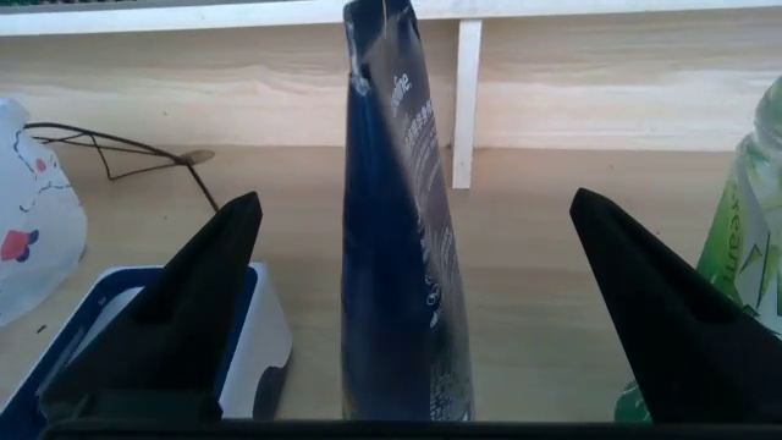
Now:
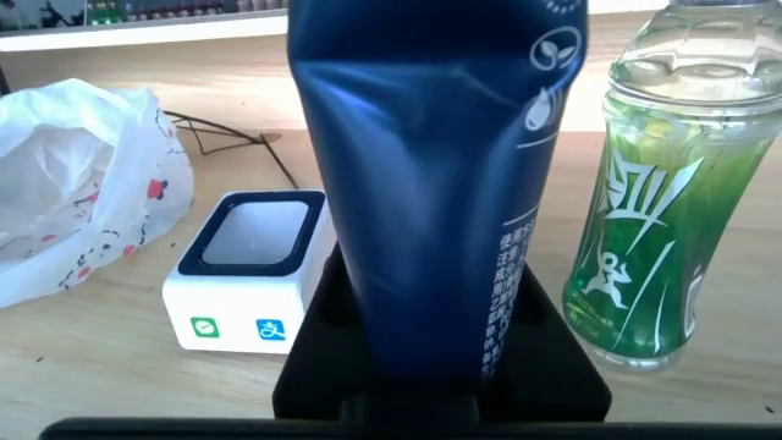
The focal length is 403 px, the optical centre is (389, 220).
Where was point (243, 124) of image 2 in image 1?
[164, 138]
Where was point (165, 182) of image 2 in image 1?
[34, 234]
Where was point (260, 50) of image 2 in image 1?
[181, 48]
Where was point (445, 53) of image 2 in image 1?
moved
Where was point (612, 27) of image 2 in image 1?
[612, 29]
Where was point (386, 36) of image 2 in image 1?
moved
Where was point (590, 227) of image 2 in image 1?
hidden
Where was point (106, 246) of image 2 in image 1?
out of view
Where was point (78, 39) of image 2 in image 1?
out of view
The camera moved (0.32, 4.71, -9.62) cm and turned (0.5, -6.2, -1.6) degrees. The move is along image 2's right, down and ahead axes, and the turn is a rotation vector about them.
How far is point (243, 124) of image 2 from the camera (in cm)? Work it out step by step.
Same point in image 1: (164, 138)
Lens distortion: small
With the camera's turn undone = (164, 138) rotated by (-0.5, 6.2, 1.6) degrees = (221, 140)
Parallax in x = 221 - 243 = -22 px
Pixels from centre = 221 - 389 = -168 px
Depth = (focal length * move right - pixels from centre * move ahead) / parallax = (403 * 0.32 - (-168) * (-9.62)) / (-22) = (128.96 - 1616.16) / (-22) = -1487.2 / (-22) = 67.6 cm
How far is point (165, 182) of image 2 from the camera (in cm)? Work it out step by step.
Same point in image 1: (34, 234)
Lens distortion: small
With the camera's turn undone = (34, 234) rotated by (-0.5, 6.2, 1.6) degrees = (105, 228)
Parallax in x = 105 - 165 = -60 px
Pixels from centre = 105 - 389 = -284 px
Depth = (focal length * move right - pixels from centre * move ahead) / parallax = (403 * 0.32 - (-284) * (-9.62)) / (-60) = (128.96 - 2732.08) / (-60) = -2603.12 / (-60) = 43.4 cm
